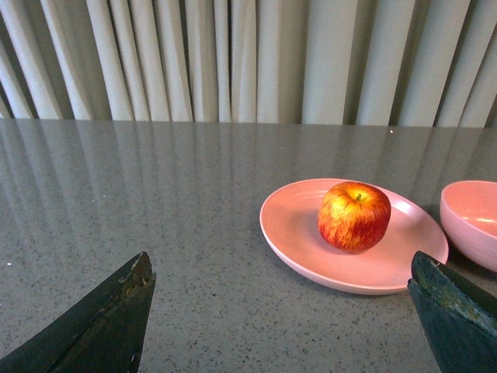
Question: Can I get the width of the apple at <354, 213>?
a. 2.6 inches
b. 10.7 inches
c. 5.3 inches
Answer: a

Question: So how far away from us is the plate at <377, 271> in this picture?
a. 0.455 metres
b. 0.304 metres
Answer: b

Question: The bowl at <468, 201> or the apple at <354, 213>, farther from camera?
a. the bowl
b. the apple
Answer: a

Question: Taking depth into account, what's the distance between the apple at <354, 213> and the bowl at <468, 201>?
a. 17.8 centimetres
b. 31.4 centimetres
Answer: a

